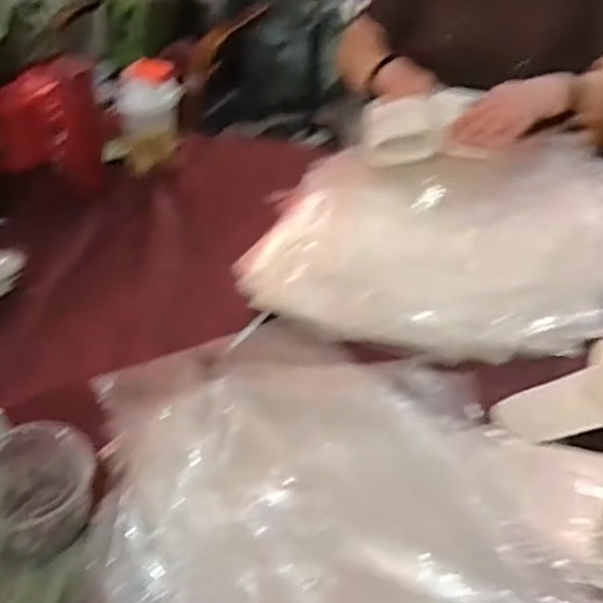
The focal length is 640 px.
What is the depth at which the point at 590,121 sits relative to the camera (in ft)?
3.441

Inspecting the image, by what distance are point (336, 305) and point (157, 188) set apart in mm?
397

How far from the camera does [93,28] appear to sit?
1.804 m

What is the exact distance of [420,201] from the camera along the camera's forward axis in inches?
37.41

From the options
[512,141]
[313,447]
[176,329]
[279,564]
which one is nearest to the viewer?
[279,564]

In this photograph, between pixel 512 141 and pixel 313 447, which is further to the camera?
pixel 512 141

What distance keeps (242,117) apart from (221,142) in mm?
1130

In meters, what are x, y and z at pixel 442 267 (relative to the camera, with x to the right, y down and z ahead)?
(0.167, -0.039, 0.829)

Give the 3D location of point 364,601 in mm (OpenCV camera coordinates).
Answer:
(50, 255, 539)

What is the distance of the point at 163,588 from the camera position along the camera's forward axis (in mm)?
508

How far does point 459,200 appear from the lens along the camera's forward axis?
0.956 m

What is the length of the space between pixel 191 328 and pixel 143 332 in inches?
2.57

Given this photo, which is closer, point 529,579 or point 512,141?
point 529,579

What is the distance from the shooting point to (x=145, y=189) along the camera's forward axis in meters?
1.019

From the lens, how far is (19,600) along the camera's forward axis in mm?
514

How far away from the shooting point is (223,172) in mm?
1070

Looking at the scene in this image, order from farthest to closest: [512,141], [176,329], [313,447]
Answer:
[512,141] → [176,329] → [313,447]

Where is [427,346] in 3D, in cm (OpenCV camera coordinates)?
(13.7, 5.3, 75.7)

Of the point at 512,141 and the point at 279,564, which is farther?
the point at 512,141

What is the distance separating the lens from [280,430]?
661mm

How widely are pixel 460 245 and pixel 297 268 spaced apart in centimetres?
20.6

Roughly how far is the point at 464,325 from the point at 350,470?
0.225m

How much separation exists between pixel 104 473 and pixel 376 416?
28.5 centimetres
